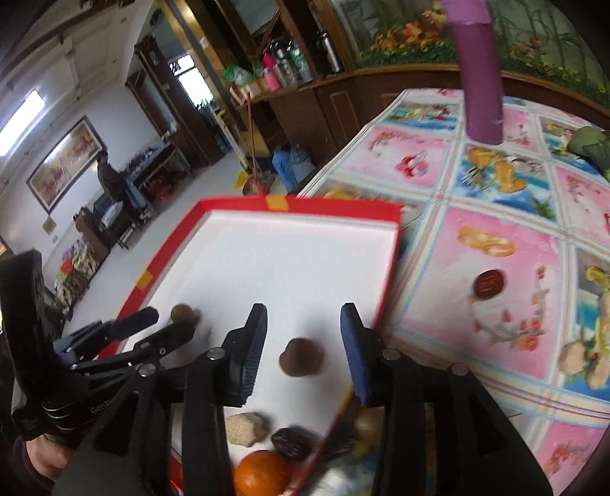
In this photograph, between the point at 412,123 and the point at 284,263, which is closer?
the point at 284,263

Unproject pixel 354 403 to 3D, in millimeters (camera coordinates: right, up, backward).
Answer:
(33, -95, -123)

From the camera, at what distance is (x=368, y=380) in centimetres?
6.9

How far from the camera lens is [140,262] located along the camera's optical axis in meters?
2.24

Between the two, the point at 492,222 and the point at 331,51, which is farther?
the point at 331,51

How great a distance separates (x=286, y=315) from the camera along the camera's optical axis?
17.3cm

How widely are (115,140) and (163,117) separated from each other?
1.09m

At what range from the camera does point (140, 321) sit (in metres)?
0.18

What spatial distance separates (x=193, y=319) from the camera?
196mm

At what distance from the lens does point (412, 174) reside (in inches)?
9.44

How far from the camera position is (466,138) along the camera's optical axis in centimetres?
24.8

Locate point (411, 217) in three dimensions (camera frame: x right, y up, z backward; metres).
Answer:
(0.102, 0.032, -0.202)

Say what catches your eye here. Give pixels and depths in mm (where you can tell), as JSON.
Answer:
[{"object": "dark date", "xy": [292, 443], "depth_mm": 101}, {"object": "orange", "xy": [261, 477]}, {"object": "red date", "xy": [489, 283], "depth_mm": 120}, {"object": "tan chunk", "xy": [246, 427], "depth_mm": 110}]

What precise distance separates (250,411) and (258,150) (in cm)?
216.2

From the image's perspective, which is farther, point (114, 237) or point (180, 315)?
point (114, 237)

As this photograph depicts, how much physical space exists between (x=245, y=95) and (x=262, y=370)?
1.91 metres

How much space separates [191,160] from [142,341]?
4.18 meters

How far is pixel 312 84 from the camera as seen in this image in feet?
3.65
